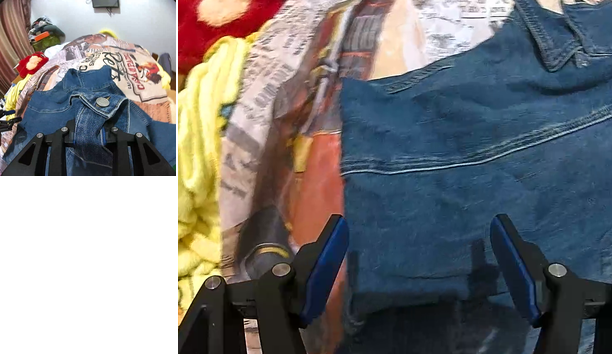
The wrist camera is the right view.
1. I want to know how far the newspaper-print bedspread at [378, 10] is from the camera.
Roughly 0.284 meters from the viewpoint.
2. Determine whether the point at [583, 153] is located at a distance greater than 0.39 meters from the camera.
nope
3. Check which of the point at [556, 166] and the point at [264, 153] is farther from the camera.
The point at [264, 153] is deeper.
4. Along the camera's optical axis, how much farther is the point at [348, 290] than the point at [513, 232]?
Close to 0.074 meters.
